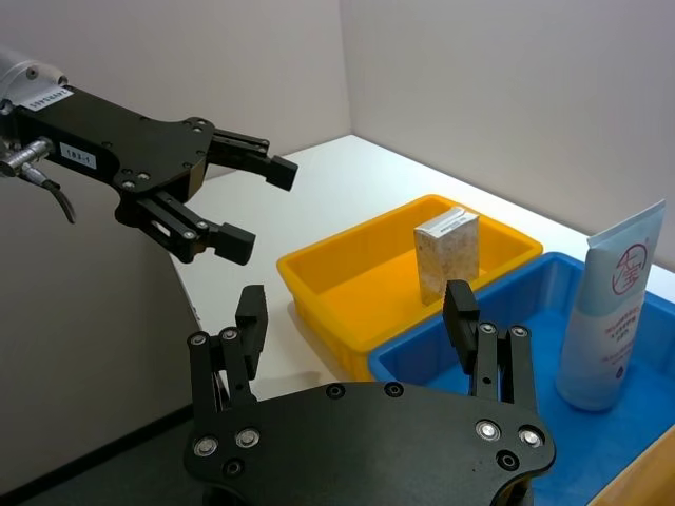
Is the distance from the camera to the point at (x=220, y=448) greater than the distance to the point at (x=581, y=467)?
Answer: No
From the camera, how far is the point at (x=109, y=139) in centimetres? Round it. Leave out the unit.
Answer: 23
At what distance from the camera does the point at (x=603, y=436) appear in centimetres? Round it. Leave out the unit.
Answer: 33
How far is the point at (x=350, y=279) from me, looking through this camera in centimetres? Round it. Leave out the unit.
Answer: 52
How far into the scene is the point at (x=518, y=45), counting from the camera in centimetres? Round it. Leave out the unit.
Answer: 53
